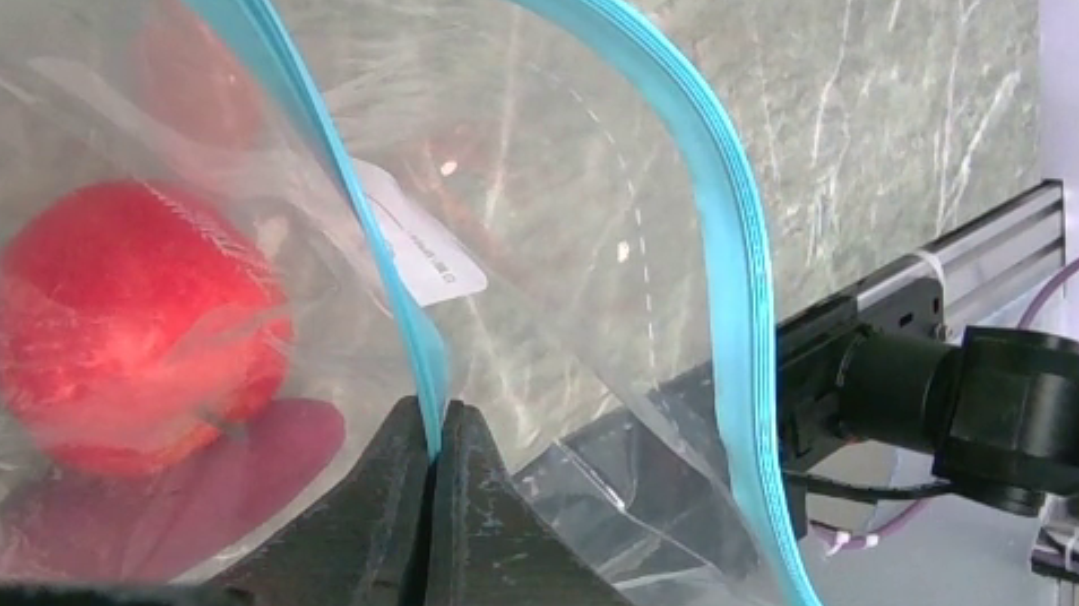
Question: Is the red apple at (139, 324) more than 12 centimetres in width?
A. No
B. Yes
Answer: A

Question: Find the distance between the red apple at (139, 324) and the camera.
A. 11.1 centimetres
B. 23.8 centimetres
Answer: B

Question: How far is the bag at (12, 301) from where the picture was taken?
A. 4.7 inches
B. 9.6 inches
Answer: B

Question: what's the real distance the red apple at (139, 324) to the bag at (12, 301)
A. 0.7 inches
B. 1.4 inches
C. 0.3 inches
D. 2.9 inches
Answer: B

